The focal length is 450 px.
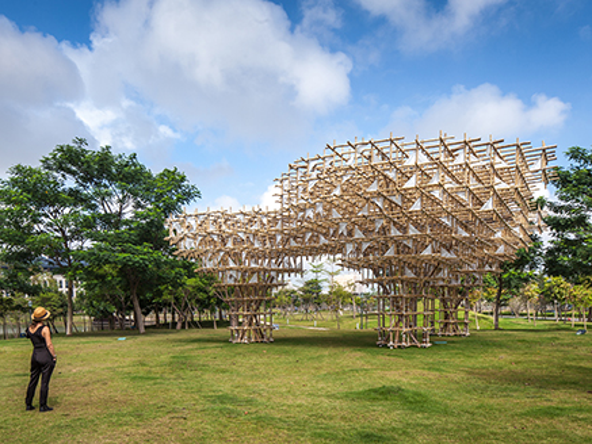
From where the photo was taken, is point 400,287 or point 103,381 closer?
point 103,381

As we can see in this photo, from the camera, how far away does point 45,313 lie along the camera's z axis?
6.97 meters

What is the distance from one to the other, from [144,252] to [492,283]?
2427 centimetres

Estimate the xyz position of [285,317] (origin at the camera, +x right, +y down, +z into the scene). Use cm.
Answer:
(-147, 1237, 5857)

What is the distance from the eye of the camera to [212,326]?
3658 cm

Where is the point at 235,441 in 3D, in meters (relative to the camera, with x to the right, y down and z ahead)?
(-0.81, 2.89, 5.90)

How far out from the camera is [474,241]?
20.4 metres

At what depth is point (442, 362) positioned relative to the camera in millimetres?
13268

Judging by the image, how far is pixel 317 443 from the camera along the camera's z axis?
5.88 metres

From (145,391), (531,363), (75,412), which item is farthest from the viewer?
(531,363)

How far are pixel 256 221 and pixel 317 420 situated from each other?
12363 mm

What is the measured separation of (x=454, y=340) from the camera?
67.3ft

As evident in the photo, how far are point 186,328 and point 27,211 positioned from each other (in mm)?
14398

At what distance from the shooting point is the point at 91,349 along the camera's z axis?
17210mm

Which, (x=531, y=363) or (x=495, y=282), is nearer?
(x=531, y=363)

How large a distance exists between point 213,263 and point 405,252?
7917mm

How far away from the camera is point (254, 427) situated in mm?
6562

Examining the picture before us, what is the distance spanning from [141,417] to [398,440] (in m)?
3.88

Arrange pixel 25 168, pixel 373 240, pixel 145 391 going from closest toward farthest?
pixel 145 391
pixel 373 240
pixel 25 168

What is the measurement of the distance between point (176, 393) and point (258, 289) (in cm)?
1075

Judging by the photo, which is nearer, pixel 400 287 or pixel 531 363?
pixel 531 363

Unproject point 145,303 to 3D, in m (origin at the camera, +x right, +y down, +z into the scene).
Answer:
(-13.17, 7.18, 38.75)

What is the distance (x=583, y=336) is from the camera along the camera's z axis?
22.5m
